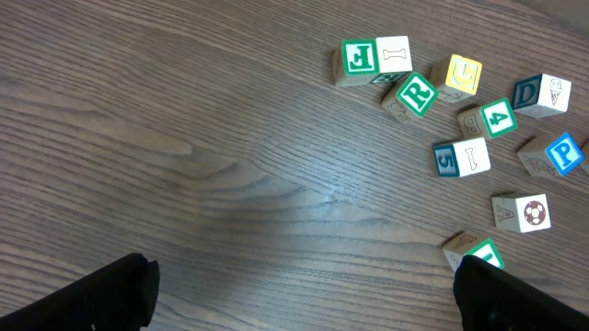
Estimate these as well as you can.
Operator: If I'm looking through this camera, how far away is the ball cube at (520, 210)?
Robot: 258 millimetres
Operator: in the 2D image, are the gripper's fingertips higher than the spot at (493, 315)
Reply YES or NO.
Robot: YES
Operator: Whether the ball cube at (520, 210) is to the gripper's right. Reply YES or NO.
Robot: YES
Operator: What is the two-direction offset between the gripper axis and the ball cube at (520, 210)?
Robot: right 196 millimetres, down 76 millimetres
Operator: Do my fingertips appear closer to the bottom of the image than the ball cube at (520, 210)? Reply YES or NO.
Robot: YES
